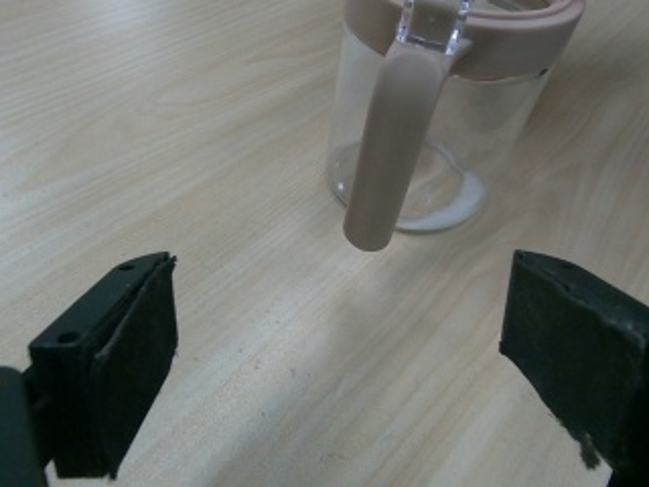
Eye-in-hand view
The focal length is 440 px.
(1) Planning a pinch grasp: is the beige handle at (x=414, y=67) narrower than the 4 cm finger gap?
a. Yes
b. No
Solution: a.
